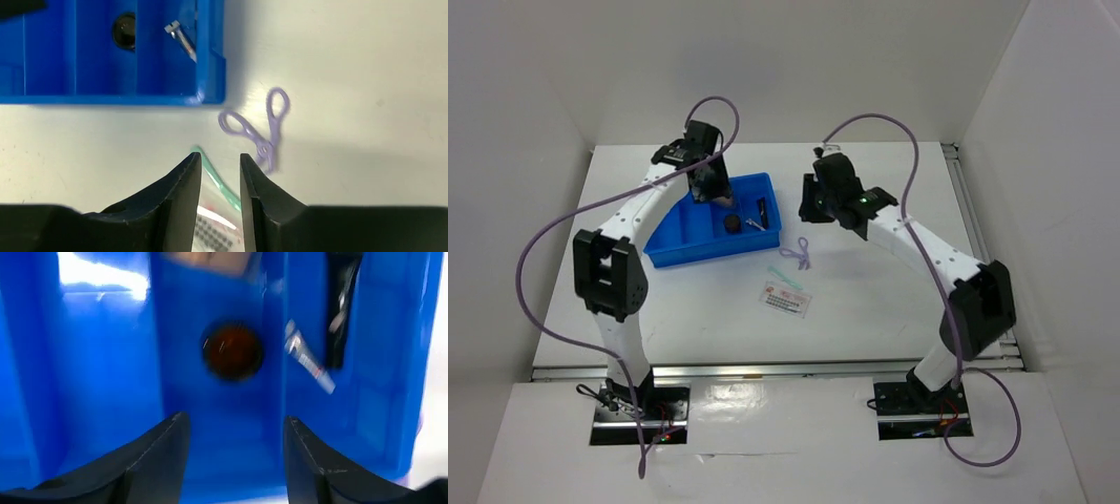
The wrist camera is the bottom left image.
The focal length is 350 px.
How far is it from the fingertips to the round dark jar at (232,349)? 10.7 cm
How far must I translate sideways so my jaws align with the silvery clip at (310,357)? 5.7 cm to the right
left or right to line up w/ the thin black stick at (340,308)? right
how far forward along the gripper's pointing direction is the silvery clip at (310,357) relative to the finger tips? 12.0 cm
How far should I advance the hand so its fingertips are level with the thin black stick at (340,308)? 13.9 cm
